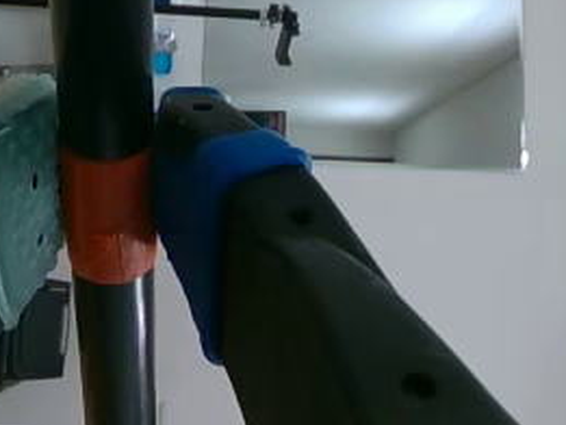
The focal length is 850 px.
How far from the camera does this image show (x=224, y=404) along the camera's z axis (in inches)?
88.81

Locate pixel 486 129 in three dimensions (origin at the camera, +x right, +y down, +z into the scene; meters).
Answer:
(0.591, -0.250, 2.553)

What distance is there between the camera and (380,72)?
2.556 metres

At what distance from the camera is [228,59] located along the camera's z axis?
98.16 inches

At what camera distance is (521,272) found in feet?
8.090

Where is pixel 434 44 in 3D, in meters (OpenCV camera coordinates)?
(0.449, -0.503, 2.546)

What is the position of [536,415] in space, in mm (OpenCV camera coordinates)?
(670, 532, 2449)

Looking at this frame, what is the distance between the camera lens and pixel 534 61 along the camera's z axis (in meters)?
2.486

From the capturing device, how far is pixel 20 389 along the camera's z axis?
230.9 centimetres

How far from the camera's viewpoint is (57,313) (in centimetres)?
228.1

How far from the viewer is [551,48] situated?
8.158ft

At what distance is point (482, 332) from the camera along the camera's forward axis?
8.060 ft
